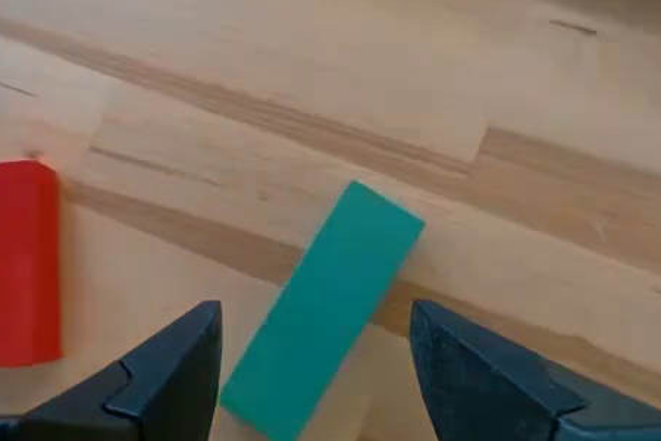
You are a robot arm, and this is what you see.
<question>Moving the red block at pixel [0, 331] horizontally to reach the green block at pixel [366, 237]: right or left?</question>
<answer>right</answer>
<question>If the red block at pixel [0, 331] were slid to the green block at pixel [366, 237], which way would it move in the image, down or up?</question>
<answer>up</answer>
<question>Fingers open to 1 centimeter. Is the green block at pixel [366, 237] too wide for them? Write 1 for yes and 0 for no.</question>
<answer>1</answer>
